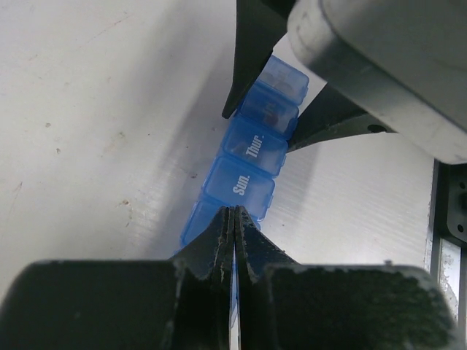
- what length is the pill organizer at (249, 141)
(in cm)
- Roughly 3.9 cm at its longest.
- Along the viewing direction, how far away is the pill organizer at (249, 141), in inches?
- I'd estimate 6.7 in.
